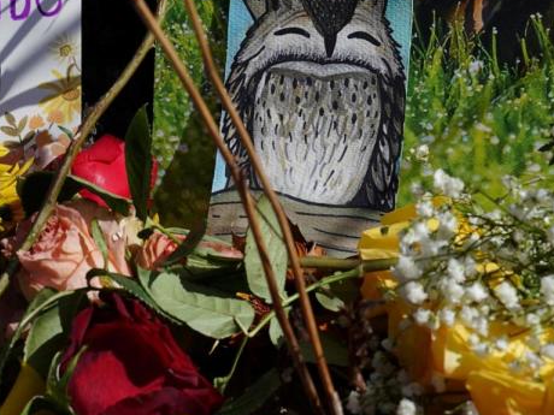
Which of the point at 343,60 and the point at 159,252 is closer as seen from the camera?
the point at 159,252

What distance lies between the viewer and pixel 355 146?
0.83 m

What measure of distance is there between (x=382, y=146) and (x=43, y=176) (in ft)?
0.91

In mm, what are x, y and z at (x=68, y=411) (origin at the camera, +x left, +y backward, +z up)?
(120, -583, -118)

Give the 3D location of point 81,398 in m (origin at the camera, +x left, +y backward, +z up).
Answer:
(0.11, -0.57, -0.11)

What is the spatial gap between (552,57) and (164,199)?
351 mm

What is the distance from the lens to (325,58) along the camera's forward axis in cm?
83

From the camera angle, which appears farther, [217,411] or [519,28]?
[519,28]

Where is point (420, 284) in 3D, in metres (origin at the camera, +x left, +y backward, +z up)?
(-0.08, -0.53, -0.04)

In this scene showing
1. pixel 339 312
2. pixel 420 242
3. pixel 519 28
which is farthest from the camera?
pixel 519 28

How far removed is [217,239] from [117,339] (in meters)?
0.17

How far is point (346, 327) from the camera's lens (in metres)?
0.64

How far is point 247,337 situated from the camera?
24.6 inches

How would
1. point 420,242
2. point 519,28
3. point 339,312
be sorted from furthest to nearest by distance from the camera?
1. point 519,28
2. point 339,312
3. point 420,242

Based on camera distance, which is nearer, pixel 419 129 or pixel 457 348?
pixel 457 348

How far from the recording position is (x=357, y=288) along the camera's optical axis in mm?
710

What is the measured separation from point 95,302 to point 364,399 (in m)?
0.19

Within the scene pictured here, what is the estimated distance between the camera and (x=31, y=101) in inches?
35.8

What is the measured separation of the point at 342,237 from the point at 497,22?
0.22 m

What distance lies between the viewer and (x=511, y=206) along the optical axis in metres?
0.59

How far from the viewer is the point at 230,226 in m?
0.85

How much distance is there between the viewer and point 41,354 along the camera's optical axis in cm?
64
